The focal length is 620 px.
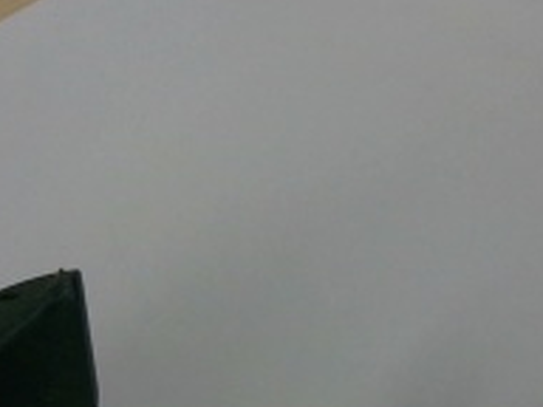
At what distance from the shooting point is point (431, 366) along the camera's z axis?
0.188 meters

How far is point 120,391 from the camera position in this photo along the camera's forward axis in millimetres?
199

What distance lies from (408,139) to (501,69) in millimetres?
66

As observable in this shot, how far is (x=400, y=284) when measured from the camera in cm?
21.1

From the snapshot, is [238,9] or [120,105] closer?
[120,105]

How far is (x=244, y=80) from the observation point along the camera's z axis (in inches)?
11.96

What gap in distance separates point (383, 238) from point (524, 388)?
7.4 cm

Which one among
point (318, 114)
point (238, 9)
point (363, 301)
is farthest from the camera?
point (238, 9)

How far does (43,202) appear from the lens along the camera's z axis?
0.264 m

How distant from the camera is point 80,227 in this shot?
252 millimetres

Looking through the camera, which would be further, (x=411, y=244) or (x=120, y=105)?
(x=120, y=105)

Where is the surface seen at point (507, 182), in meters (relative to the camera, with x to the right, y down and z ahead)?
(0.094, -0.009, 0.236)

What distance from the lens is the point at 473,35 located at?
30.4cm

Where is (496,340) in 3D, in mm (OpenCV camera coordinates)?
(73, 45, 190)

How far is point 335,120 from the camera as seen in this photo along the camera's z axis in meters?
0.275

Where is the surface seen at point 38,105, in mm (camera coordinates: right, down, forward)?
(-110, -46, 310)

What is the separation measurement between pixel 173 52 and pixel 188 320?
0.165 m

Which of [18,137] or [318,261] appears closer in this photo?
[318,261]

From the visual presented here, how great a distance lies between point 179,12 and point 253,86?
0.084 m

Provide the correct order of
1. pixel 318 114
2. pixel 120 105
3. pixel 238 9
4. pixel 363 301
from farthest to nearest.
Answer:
pixel 238 9, pixel 120 105, pixel 318 114, pixel 363 301

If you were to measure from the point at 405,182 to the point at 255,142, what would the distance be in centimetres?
6.9

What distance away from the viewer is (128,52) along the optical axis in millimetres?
333

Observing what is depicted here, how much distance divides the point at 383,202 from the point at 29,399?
18.0 centimetres
